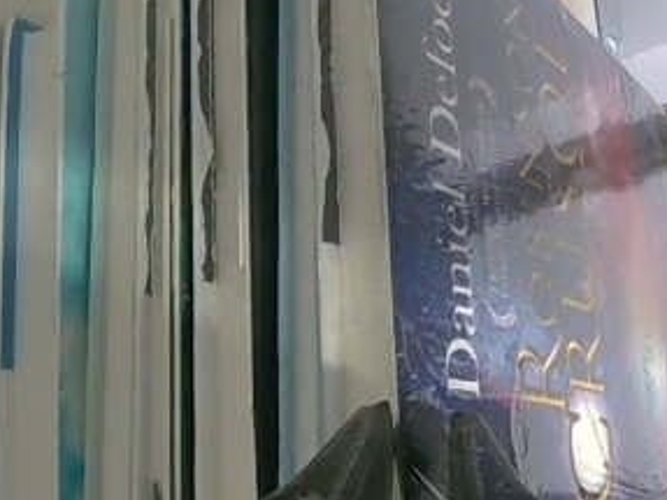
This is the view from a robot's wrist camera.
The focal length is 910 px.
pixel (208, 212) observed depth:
19 cm.
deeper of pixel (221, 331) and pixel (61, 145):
Pixel (61, 145).
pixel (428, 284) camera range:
16 cm.
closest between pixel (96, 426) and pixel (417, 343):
Pixel (417, 343).
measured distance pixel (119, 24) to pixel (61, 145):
3 cm.
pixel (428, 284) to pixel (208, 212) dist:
5 cm.
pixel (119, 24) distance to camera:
23 cm.
